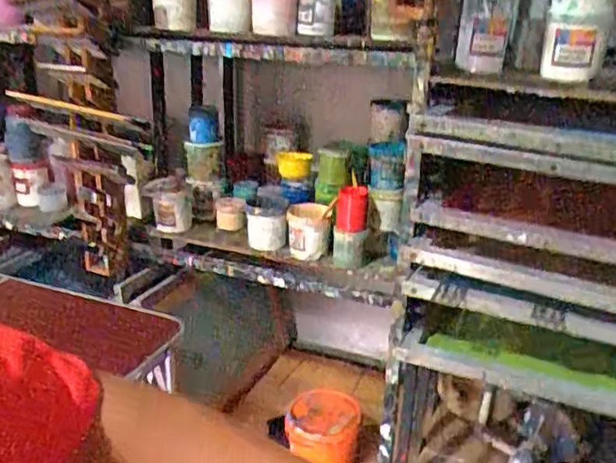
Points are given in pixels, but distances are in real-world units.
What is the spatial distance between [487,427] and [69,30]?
1569mm

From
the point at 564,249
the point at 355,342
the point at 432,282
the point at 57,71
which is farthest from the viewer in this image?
the point at 355,342

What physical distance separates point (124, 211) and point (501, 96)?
1.112 meters

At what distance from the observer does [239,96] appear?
75.60 inches

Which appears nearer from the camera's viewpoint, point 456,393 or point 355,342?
point 456,393

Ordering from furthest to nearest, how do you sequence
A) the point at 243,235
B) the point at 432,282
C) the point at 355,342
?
the point at 355,342, the point at 243,235, the point at 432,282

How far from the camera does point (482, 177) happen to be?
0.989m

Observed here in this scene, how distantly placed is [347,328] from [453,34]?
1411 mm

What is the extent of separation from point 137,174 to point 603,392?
4.090 ft

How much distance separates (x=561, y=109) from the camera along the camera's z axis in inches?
38.79

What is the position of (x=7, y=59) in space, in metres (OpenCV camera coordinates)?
(-0.838, -0.478, 1.676)

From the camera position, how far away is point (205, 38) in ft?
4.642

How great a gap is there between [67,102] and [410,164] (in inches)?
36.23

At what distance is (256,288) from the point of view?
1.605 m

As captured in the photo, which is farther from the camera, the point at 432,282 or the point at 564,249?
the point at 432,282

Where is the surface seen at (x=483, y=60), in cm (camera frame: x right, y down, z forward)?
(33.7, -32.7, 115.2)

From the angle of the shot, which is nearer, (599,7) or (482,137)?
(482,137)

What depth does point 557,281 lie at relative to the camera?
1.034 meters

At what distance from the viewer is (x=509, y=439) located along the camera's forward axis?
1765mm

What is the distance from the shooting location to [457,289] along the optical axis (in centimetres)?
110.8

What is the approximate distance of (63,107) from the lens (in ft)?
4.792

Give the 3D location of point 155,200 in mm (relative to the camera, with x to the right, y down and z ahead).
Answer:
(-434, -88, 1715)

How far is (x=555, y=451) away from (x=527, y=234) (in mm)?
889
